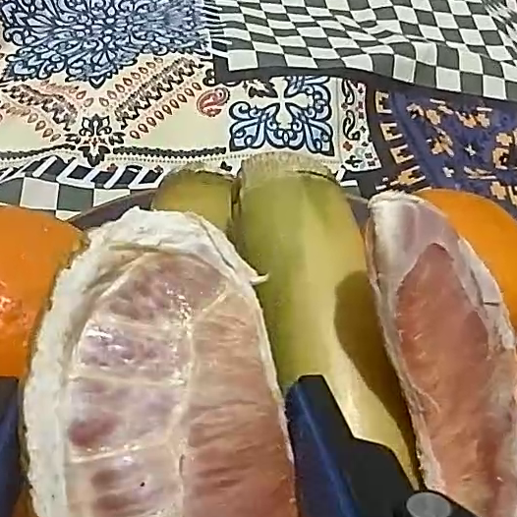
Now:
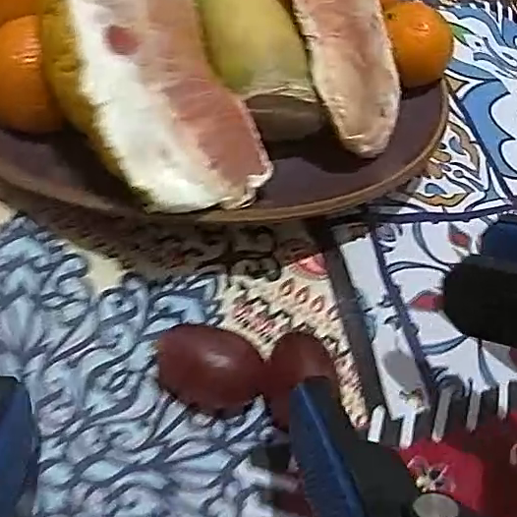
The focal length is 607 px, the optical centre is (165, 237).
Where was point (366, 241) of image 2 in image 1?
out of view
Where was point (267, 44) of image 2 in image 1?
hidden
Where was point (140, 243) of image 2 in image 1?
out of view
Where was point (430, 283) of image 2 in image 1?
out of view
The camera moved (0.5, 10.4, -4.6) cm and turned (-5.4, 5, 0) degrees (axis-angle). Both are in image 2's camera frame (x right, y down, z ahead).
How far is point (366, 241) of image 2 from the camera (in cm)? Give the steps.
Same point in image 1: out of view, so can't triangulate
Estimated depth ≈ 17.8 cm
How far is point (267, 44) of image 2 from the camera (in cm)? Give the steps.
Same point in image 1: hidden, so can't triangulate
Estimated depth ≈ 17.3 cm
